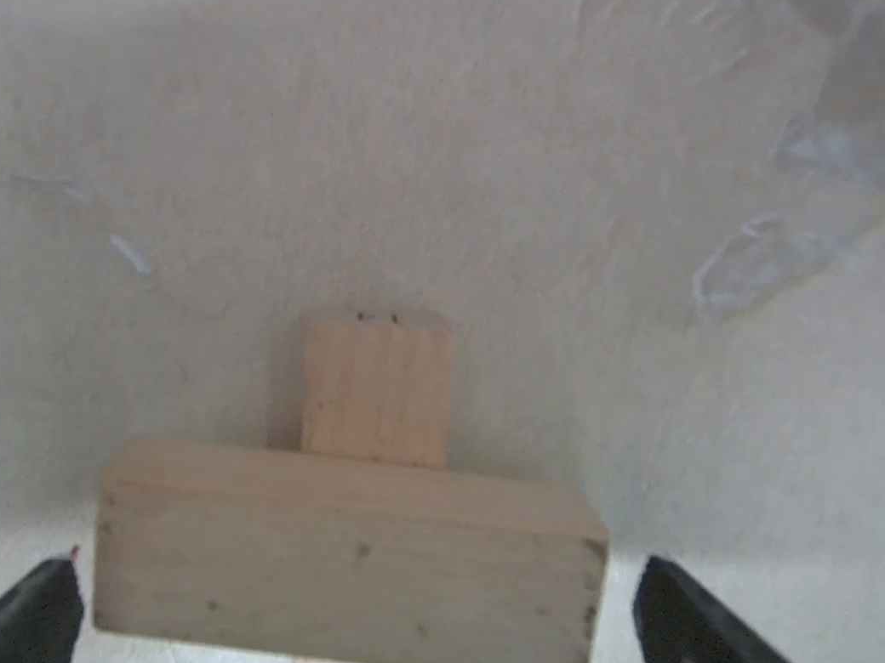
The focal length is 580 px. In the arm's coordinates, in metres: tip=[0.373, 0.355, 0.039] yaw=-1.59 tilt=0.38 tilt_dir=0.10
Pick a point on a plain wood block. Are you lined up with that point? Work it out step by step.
Plain wood block: pixel (292, 553)
Where the gripper would land: (353, 602)
Gap right in the image ≈ -0.008 m
Gap up in the image ≈ 0.013 m
Image right, in the arm's axes = (cos(yaw), sin(yaw)) = (cos(-1.59), sin(-1.59)) = (-0.019, -1.000)
Image up, in the arm's axes = (-sin(yaw), cos(yaw)) = (1.000, -0.019)
Move = gap right × image right + gap up × image up = -0.008 × (-0.019, -1.000) + 0.013 × (1.000, -0.019) = (0.013, 0.008) m
New position = tip + move = (0.373, 0.355) + (0.013, 0.008) = (0.386, 0.363) m
Distance to move = √(0.013² + 0.008²) = 0.015 m
Lined up (within 0.02 m)? 0.015 < 0.02, so yes
